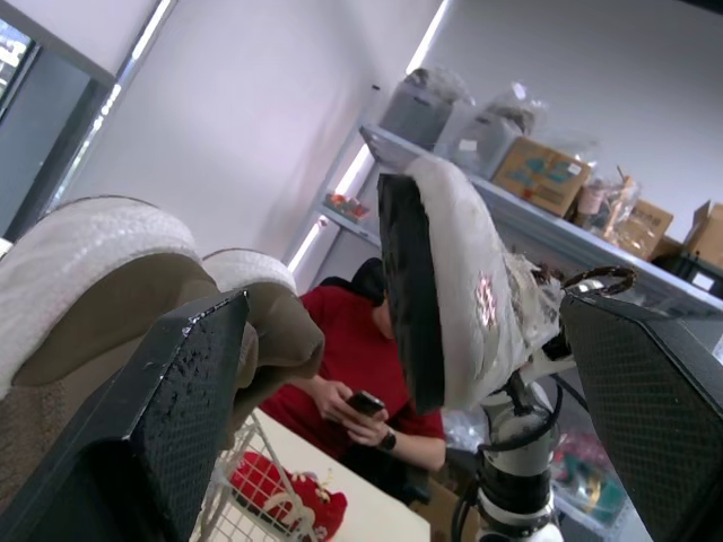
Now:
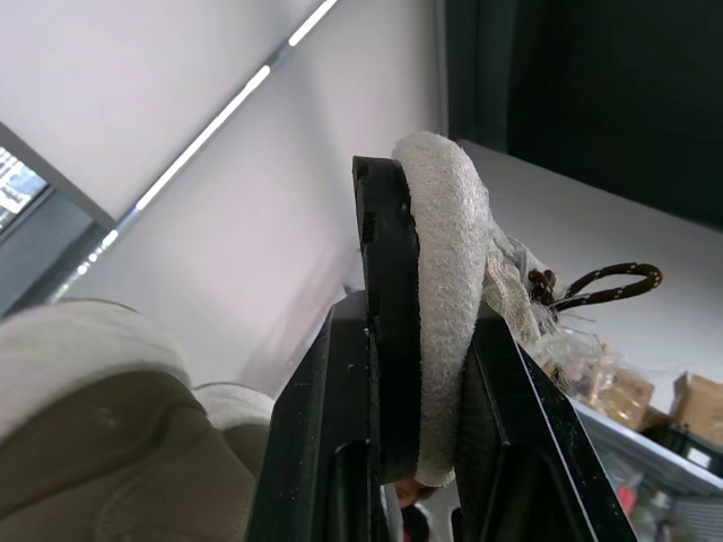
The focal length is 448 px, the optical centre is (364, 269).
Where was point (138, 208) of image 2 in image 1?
[134, 57]
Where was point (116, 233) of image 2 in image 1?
[120, 86]
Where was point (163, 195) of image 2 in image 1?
[157, 43]
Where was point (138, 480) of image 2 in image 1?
hidden
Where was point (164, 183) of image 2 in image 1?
[155, 28]
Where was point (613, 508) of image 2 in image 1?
on the gripper
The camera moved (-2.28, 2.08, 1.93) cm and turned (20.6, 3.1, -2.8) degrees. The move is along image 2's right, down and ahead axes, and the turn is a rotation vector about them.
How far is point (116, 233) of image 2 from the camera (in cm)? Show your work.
Match in image 1: (120, 86)
Lens distortion: small
Without the rotation = (120, 86) rotated by (-20.6, -3.1, 2.8) degrees = (114, 242)
Parallax in y = 242 - 233 = 9 px, too small to triangulate
Depth by eye: about 98.6 cm
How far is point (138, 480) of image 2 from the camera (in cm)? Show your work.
Match in image 1: hidden, so can't triangulate
Depth by eye: about 13.6 cm
